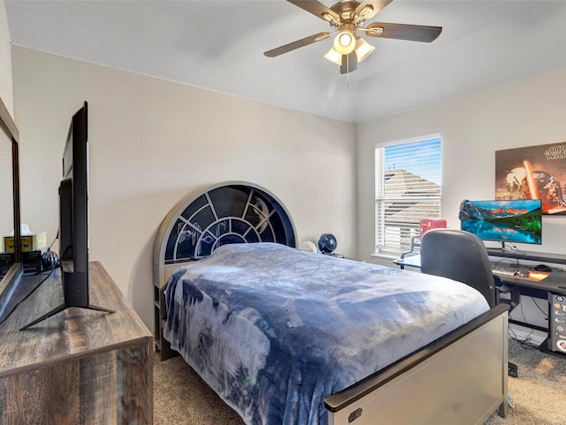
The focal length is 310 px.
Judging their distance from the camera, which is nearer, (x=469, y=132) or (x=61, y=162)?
(x=61, y=162)

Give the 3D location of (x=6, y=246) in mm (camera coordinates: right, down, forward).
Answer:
(-1238, 152, 1415)

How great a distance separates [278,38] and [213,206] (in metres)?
1.67

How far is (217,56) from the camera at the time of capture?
2898 millimetres

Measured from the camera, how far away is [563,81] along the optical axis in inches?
108

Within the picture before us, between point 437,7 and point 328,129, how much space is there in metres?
1.98

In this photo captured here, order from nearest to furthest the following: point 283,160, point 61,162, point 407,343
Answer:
point 407,343 < point 61,162 < point 283,160

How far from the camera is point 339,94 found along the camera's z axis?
3938 millimetres

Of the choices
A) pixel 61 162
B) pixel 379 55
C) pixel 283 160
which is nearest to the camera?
pixel 61 162

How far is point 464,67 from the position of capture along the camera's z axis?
3.08m

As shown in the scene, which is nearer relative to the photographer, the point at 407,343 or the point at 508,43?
the point at 407,343

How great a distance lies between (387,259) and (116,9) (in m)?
3.84

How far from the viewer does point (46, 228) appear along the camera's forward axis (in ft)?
7.84

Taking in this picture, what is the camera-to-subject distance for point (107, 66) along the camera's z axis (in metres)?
2.65

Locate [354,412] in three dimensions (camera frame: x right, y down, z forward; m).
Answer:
(0.26, 0.72, 1.13)

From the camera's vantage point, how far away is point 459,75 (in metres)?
3.18

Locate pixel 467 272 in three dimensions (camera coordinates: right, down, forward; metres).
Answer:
(1.41, 0.46, 2.40)

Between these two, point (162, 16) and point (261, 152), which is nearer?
point (162, 16)

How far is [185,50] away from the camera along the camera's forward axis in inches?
108

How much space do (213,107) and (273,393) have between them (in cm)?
272

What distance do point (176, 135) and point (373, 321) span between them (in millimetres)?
2460

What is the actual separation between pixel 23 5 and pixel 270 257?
98.8 inches

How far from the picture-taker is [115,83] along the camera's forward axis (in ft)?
8.83
